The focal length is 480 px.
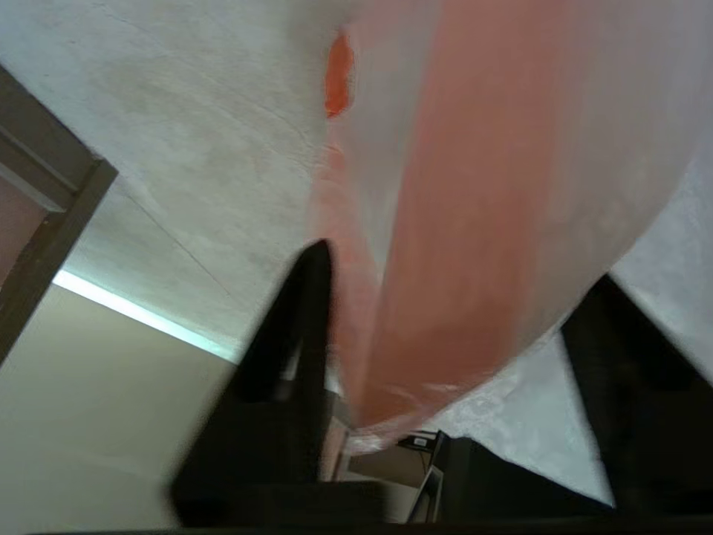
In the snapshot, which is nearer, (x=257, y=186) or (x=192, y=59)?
(x=192, y=59)

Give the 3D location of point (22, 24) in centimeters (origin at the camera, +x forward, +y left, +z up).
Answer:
(23.6, 15.3, 11.2)

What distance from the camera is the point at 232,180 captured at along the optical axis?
0.307m

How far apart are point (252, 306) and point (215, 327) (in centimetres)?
16.5

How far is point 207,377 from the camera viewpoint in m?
0.870

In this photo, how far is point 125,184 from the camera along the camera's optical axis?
360mm

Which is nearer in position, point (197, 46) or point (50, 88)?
point (197, 46)

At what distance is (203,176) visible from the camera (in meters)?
0.315

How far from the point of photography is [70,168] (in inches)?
12.67

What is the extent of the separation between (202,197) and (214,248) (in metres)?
0.085

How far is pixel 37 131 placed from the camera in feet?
0.982

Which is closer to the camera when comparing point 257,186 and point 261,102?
point 261,102

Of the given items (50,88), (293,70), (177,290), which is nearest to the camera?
(293,70)

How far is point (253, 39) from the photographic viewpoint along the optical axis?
19.4cm

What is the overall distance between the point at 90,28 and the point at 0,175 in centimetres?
12.7

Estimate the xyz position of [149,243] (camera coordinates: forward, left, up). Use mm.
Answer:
(454, 187, 22)

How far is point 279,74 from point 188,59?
0.142ft

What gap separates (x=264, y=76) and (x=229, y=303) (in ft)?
1.236

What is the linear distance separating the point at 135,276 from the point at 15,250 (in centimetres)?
25.5

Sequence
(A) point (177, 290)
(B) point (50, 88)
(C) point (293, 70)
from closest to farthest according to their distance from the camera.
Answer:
(C) point (293, 70), (B) point (50, 88), (A) point (177, 290)

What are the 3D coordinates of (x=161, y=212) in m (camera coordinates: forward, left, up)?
(0.382, 0.148, 0.042)

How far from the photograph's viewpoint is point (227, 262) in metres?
0.438

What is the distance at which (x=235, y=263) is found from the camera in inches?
17.07
